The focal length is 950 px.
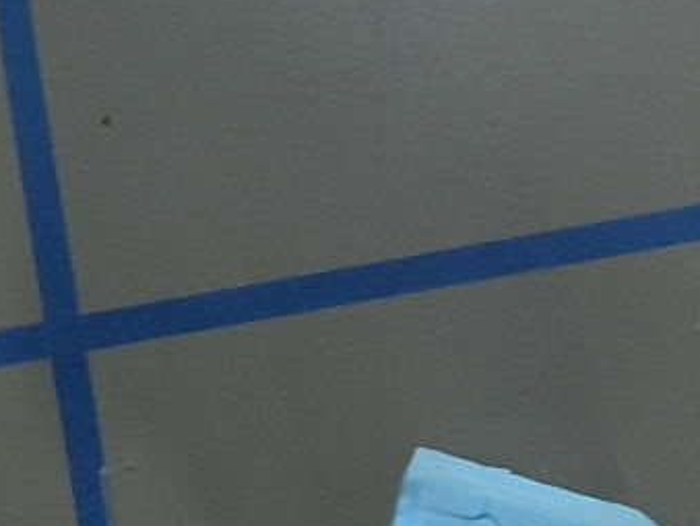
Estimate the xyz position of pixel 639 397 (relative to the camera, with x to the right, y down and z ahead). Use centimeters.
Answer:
(7.2, 3.4, 23.2)

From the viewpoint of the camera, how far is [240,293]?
0.249 m

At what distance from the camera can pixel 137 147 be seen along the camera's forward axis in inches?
10.02

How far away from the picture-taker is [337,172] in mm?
247

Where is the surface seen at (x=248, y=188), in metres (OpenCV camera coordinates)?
(-0.025, -0.019, 0.250)

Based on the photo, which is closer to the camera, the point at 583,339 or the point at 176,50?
the point at 583,339

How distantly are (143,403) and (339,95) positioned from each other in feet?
0.305

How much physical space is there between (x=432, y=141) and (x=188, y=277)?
71mm

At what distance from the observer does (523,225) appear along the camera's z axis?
0.788 feet

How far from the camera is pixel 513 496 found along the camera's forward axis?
0.629ft

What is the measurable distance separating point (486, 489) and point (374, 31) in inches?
4.79

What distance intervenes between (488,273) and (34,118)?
12.4 cm

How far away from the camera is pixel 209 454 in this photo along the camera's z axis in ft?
0.804

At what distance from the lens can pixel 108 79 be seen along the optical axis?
0.257m

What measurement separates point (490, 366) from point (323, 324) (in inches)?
1.72

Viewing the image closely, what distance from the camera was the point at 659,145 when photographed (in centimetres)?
23.8

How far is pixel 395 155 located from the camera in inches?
9.66

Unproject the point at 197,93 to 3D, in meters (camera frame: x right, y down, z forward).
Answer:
(-0.039, -0.043, 0.253)

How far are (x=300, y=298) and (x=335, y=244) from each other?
1.7 cm
